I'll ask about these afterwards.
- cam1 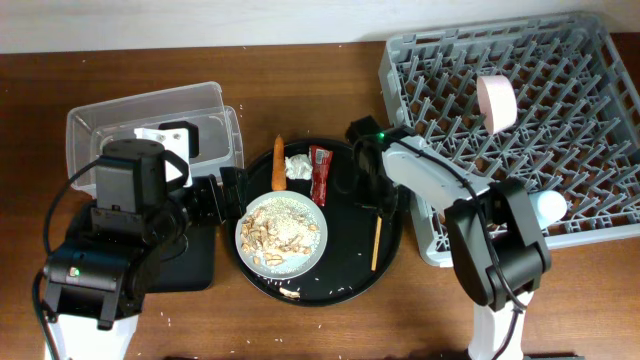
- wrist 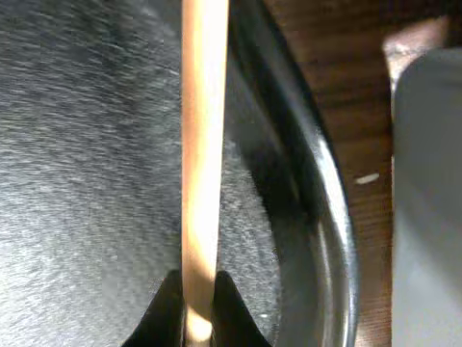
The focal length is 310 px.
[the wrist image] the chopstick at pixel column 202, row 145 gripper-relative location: 0.2 cm right / 5.0 cm up / 1.3 cm back
